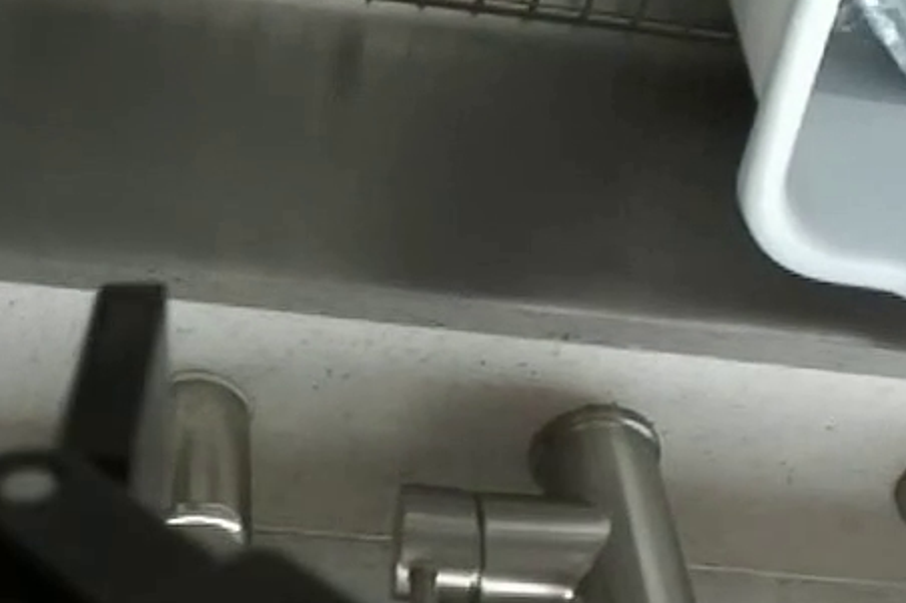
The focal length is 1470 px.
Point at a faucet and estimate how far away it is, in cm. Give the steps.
Pixel: (562, 549)
Endpoints: (399, 597), (674, 531)
Size in the image = sqrt((674 - 399)^2 + (597 - 531)^2) = 283 px
Actual size ≈ 10.7 cm
Depth = focal length * actual size / size in the image = 1470 * 10.7 / 283 = 55.6 cm
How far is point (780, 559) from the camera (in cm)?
65.7
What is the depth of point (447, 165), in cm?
65.7
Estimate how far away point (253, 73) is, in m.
0.691
